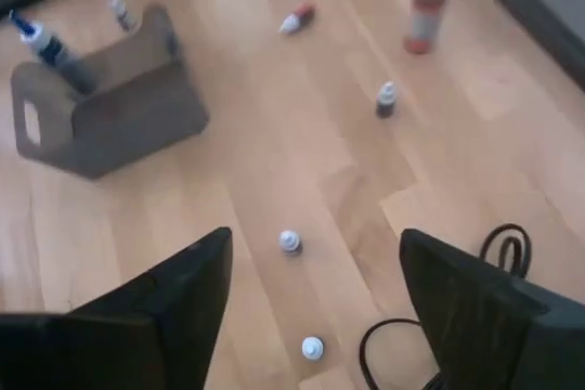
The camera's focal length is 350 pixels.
Question: Camera frame question: should the TCP go up or down to point at the small bottle @ x=387, y=92?
[A] down [B] up
Answer: B

Question: The small bottle @ x=387, y=92 sits on which side of the fingers, left or right?
[A] right [B] left
Answer: A

Question: Along the tool's pointing axis, how far past the tip is the small bottle @ x=387, y=92?
[A] 10.8 in [B] 6.3 in
Answer: A

